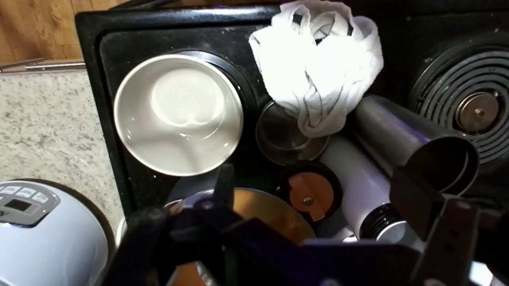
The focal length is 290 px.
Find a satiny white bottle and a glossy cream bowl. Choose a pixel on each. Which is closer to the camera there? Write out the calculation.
Satiny white bottle: at (360, 186), depth ≈ 33.9 cm
Glossy cream bowl: at (175, 130), depth ≈ 43.2 cm
Comparison: 33.9 < 43.2
Closer to the camera: satiny white bottle
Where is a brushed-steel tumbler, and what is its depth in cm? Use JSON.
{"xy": [402, 126], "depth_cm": 33.8}
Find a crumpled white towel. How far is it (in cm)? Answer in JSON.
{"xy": [315, 68], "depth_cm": 34.6}
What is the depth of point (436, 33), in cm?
42.6
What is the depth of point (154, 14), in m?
0.391
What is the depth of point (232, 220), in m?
0.102
